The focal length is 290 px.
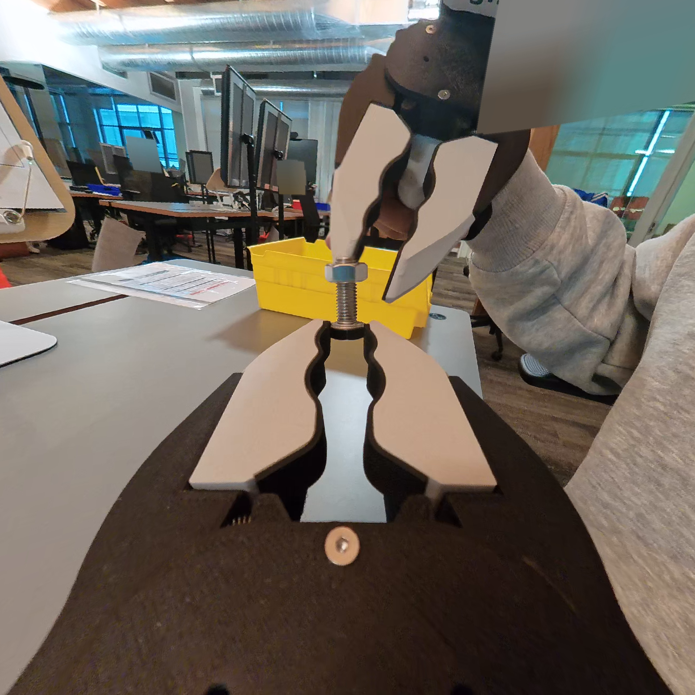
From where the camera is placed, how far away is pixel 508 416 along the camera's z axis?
4.588 ft

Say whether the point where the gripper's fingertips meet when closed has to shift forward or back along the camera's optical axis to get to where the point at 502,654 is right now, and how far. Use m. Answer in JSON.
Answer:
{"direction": "back", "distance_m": 0.105}

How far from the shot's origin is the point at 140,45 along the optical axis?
4.959 m

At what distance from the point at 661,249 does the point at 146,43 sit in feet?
25.420

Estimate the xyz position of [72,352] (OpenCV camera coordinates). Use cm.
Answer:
(-31.6, 0.6, 33.5)

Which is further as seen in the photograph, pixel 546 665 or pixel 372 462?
pixel 372 462

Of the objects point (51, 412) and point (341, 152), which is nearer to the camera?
point (341, 152)

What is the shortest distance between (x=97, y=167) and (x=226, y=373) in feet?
18.619

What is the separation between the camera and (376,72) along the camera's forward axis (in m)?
0.153

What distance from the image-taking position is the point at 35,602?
0.140 m

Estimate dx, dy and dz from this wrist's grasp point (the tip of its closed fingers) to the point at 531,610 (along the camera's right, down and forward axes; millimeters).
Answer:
(28, 48, -101)

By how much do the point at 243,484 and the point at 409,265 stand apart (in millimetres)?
111

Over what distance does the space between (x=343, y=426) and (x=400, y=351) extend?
180mm

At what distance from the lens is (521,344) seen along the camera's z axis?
0.307 meters

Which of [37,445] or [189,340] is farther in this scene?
[189,340]

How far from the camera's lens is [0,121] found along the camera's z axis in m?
0.287

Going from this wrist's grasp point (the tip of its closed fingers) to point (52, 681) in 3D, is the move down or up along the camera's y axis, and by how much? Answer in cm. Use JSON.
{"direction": "down", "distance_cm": 5.5}

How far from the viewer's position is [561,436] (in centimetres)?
130.2

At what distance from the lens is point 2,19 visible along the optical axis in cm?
438.5

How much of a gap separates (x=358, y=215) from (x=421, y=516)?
12.6 cm

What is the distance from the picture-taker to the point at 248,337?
41.6 cm

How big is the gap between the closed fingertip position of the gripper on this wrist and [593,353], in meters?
0.267

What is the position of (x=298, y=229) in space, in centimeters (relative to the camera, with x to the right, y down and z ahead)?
(-75.2, -180.0, 444.1)

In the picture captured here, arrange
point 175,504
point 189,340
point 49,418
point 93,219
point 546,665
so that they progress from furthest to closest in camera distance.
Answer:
1. point 93,219
2. point 189,340
3. point 49,418
4. point 175,504
5. point 546,665

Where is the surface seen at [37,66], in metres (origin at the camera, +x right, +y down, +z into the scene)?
(-5.270, -4.771, 4.956)

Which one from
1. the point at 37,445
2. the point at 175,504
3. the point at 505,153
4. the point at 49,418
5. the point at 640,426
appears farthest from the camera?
the point at 49,418

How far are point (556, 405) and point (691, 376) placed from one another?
65.06 inches
